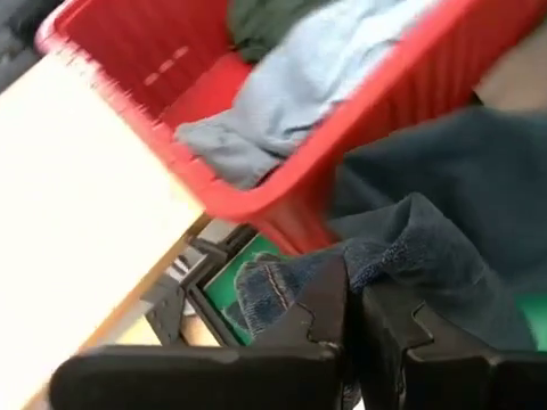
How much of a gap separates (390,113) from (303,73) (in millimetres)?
217

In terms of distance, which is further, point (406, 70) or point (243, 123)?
point (243, 123)

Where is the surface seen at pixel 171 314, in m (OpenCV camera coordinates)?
(-0.130, 0.141, 0.481)

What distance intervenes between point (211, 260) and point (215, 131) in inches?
7.24

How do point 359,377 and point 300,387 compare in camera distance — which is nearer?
point 300,387

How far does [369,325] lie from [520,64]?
0.488 meters

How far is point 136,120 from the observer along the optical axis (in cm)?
33.7

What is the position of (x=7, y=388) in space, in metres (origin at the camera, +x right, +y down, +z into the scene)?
(-0.352, 0.245, 0.510)

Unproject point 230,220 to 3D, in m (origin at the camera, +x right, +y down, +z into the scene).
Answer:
(-0.029, 0.011, 0.263)

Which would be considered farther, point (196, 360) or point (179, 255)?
point (179, 255)

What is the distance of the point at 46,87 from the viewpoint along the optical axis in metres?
0.820

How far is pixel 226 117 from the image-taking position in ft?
1.797

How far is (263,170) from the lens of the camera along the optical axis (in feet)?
1.624

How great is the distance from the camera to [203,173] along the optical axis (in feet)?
0.935

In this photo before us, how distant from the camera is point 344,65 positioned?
1.456 ft

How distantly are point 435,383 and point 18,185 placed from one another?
0.809 m

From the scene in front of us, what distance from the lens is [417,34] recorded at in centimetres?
28.8

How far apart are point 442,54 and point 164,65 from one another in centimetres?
42.2

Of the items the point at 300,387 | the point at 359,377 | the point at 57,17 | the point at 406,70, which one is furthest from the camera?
the point at 57,17

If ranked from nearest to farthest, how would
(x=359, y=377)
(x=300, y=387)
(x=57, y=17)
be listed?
(x=300, y=387), (x=359, y=377), (x=57, y=17)

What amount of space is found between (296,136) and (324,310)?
0.425 m

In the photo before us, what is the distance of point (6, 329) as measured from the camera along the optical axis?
0.552 meters

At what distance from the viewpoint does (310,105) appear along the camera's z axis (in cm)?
47.7
